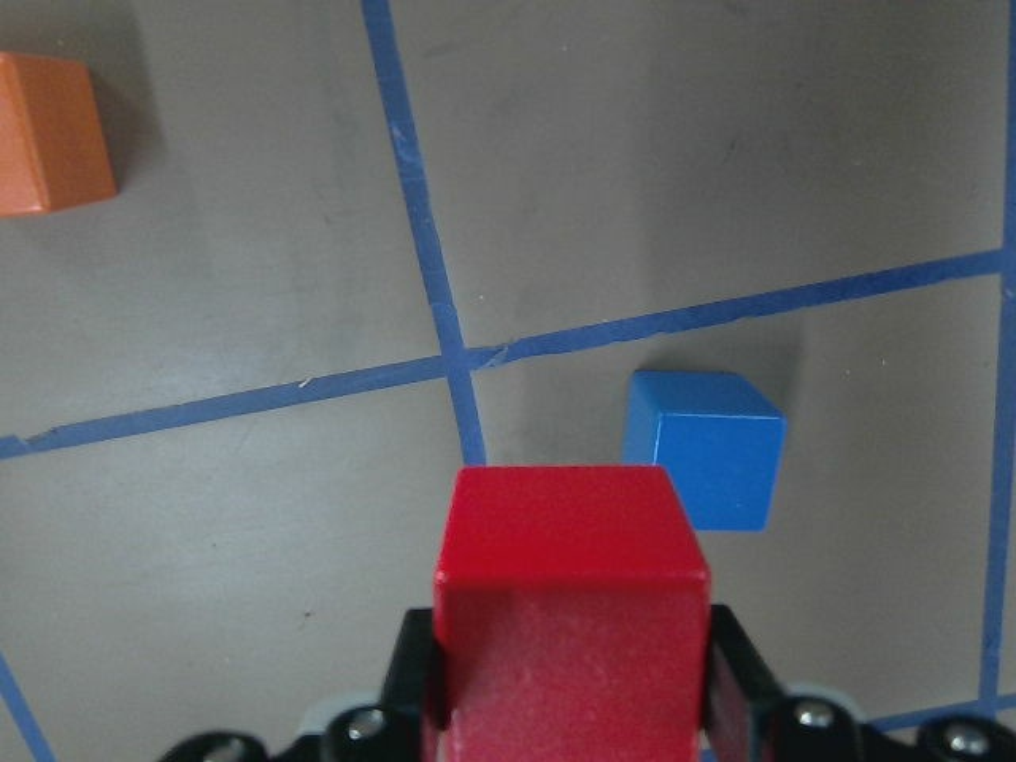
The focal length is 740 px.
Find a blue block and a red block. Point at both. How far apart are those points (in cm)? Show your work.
Blue block: at (704, 427), depth ≈ 27.1 cm
Red block: at (573, 575), depth ≈ 13.1 cm
Offset in the image plane ≈ 6.2 cm
Depth offset = 27.1 - 13.1 = 14.0 cm
Straight-line distance = √(offset in the image plane² + depth offset²) = √(6.2² + 14.0²) = 15.3 cm
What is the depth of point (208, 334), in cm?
30.4
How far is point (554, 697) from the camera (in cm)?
13.7
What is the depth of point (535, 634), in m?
0.13
